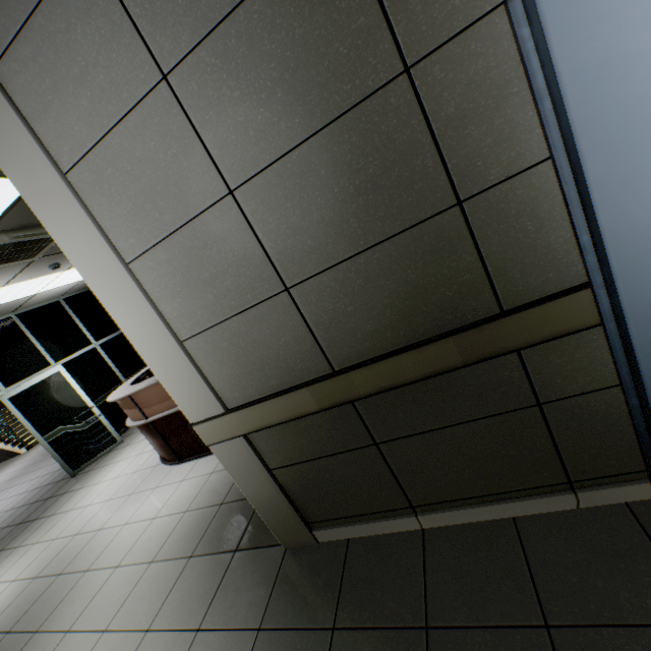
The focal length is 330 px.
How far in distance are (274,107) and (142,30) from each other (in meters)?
0.59

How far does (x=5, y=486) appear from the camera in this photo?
28.2 ft

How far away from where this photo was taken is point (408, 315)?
57.6 inches

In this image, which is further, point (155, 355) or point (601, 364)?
point (155, 355)

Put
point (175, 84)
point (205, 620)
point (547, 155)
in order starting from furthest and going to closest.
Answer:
point (205, 620), point (175, 84), point (547, 155)

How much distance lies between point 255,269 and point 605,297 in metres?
1.37

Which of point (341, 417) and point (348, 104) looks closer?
point (348, 104)

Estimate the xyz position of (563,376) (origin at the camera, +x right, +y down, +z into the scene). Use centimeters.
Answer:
(103, 22, 141)

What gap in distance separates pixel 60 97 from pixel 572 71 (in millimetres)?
1939

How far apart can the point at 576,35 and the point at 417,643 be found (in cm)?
228

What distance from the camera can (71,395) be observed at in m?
6.35

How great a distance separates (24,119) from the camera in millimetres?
1503

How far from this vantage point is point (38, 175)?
5.18 feet

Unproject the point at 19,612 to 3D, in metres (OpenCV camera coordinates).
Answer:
(-3.01, 2.83, 3.20)

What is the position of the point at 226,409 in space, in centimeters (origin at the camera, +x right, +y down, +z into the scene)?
(-59, 50, 192)

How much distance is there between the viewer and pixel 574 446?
152cm

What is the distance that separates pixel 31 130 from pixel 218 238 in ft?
3.26

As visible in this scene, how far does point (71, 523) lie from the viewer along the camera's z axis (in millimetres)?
4469

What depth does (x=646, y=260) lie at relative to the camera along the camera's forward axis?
3.26 feet

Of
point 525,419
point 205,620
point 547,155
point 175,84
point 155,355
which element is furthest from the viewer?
point 205,620

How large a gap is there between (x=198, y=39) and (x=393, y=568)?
8.67ft

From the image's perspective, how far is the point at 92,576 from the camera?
124 inches
